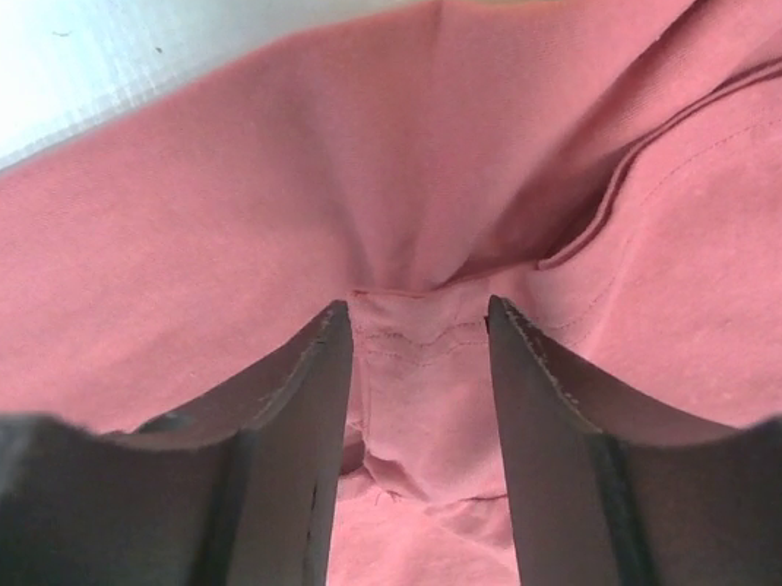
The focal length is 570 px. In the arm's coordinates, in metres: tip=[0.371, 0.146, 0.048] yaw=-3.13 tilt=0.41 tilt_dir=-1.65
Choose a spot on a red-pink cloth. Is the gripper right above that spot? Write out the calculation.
Red-pink cloth: pixel (645, 155)
Where the gripper would land: (411, 257)
Gap right in the image ≈ 0.063 m
Gap up in the image ≈ 0.034 m
Image right, in the arm's axes = (cos(yaw), sin(yaw)) = (cos(-3.13), sin(-3.13)) = (-1.000, -0.012)
Image up, in the arm's axes = (-sin(yaw), cos(yaw)) = (0.012, -1.000)
Move = gap right · image right + gap up · image up = 0.063 · (-1.000, -0.012) + 0.034 · (0.012, -1.000) = (-0.063, -0.035) m
Goal = tip + move = (0.371, 0.146) + (-0.063, -0.035) = (0.308, 0.111) m
Length of the move = √((-0.063)² + (-0.035)²) = 0.072 m
Lined up (within 0.02 m)? 0.072 ≥ 0.02, so no
